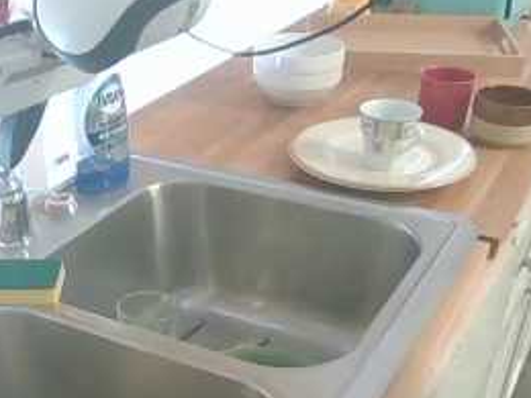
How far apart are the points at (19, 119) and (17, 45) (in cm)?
10.2
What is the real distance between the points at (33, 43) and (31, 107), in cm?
9.6
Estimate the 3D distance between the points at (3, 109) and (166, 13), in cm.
21.2
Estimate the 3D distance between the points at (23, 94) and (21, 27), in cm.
7.3
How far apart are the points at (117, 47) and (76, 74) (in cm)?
24.3
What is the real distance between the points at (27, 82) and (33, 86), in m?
0.014
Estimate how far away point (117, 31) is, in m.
0.622
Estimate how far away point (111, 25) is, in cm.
61.9
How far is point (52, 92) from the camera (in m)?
0.850
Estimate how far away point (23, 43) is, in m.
0.766
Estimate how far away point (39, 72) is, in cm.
80.9
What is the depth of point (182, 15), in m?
0.692
